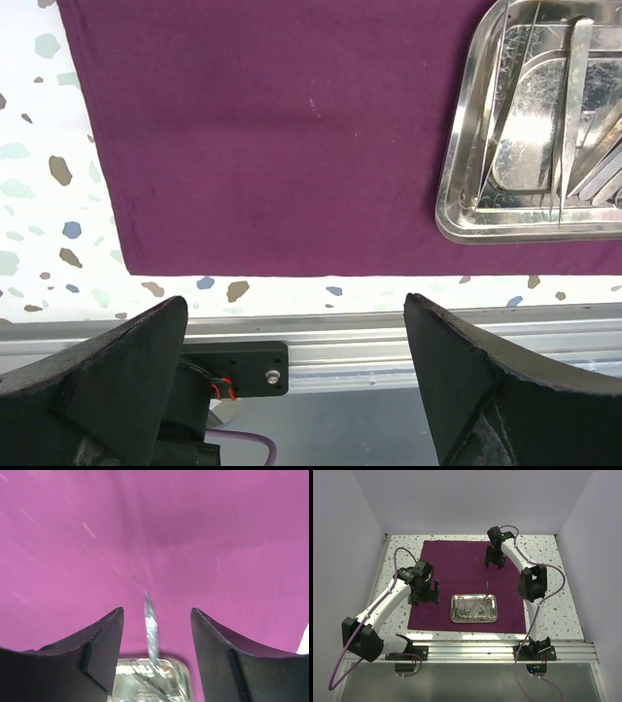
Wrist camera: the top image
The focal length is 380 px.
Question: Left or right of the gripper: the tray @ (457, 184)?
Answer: right

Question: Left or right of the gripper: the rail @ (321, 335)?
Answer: right

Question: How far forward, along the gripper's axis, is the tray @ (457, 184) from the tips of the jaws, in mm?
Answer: roughly 117mm

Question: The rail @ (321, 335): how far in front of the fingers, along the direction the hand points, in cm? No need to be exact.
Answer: roughly 8cm

